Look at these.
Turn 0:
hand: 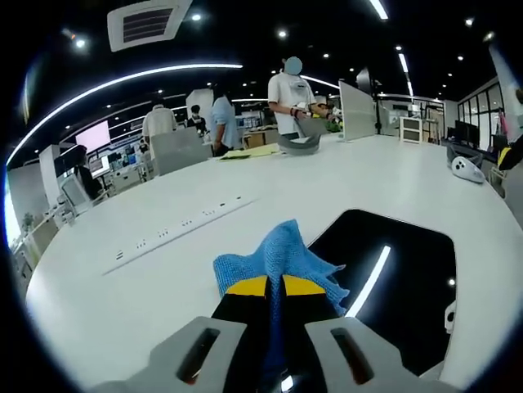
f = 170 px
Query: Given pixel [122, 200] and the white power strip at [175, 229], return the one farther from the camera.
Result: pixel [122, 200]
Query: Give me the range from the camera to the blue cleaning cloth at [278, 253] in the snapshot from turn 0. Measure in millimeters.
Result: 129
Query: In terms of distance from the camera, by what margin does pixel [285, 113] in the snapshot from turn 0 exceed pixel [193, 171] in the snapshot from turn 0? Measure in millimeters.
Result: 682
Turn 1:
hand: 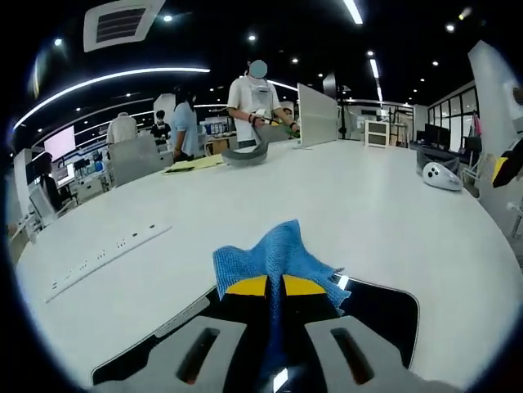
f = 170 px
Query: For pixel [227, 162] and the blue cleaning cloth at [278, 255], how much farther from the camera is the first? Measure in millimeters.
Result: 423
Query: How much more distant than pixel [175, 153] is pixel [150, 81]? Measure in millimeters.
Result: 1189
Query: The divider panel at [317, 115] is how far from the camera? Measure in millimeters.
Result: 975
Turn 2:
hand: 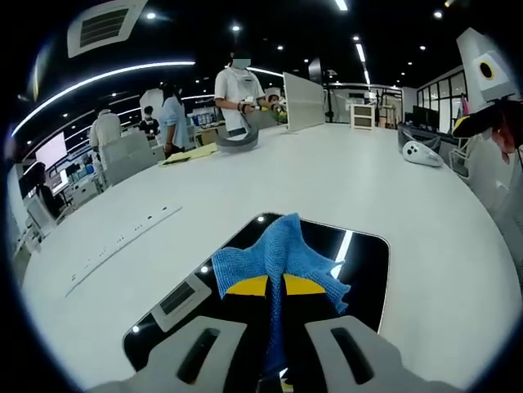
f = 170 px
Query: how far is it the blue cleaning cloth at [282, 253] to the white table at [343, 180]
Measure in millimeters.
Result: 221
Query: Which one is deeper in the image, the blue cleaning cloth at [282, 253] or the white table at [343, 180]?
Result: white table
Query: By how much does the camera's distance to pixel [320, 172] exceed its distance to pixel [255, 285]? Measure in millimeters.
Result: 249
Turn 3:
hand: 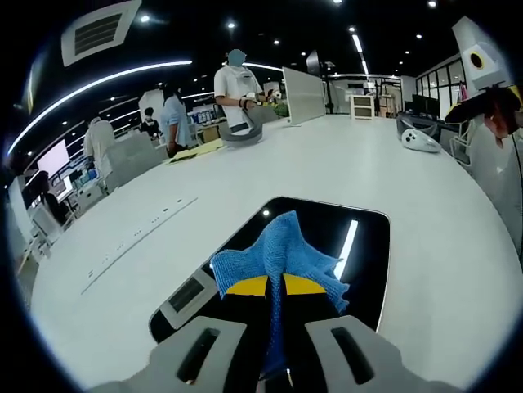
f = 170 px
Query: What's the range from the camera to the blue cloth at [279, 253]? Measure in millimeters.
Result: 129
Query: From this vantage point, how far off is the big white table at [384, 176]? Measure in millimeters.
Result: 258
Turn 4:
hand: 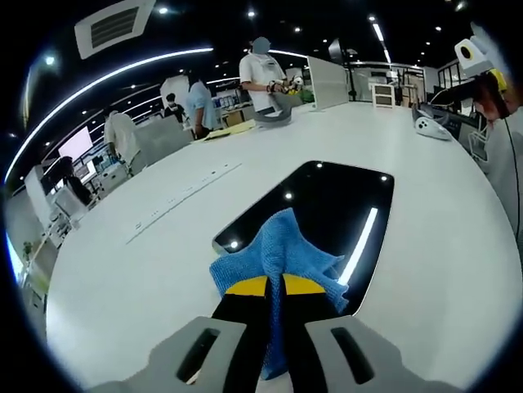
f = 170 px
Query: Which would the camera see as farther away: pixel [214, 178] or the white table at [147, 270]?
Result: pixel [214, 178]
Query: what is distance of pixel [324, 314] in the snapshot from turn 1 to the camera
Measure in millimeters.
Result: 62
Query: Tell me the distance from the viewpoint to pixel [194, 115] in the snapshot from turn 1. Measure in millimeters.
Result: 1838
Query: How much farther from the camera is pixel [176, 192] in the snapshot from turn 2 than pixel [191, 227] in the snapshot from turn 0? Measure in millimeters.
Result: 106
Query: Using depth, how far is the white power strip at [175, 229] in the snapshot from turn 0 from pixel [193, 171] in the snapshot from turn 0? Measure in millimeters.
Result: 450
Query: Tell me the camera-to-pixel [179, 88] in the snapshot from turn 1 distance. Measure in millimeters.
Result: 1529
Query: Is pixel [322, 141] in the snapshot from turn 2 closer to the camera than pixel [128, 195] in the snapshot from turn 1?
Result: no
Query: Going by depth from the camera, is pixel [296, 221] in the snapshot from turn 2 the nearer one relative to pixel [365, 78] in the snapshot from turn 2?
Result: yes
